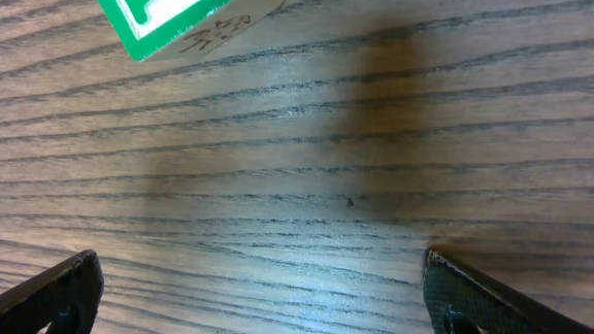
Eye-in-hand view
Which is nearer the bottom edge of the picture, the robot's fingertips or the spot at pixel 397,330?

The spot at pixel 397,330

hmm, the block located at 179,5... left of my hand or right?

Left

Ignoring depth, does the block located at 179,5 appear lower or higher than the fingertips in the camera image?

Higher

